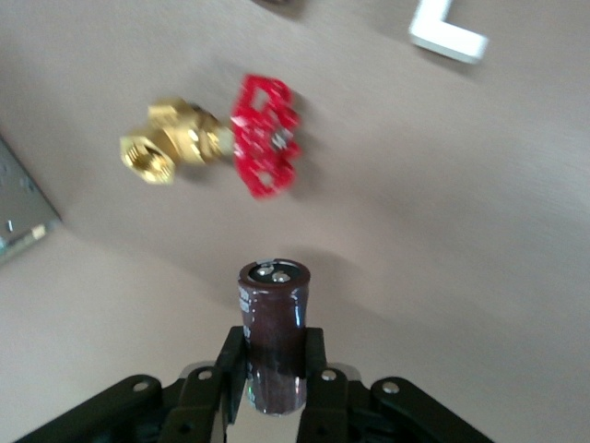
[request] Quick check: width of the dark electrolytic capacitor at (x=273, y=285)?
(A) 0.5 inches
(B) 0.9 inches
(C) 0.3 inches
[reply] (B) 0.9 inches
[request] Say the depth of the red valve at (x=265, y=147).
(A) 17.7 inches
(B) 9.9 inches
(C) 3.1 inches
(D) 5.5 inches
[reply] (D) 5.5 inches
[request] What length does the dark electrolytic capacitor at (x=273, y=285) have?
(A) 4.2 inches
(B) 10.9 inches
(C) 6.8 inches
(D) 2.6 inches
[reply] (D) 2.6 inches
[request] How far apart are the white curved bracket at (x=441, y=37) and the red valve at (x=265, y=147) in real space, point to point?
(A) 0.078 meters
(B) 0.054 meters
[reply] (A) 0.078 meters
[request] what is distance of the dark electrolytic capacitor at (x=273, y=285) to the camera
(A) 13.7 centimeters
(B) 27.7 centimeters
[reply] (A) 13.7 centimeters
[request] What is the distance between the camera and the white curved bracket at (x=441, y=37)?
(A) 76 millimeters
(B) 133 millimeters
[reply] (B) 133 millimeters
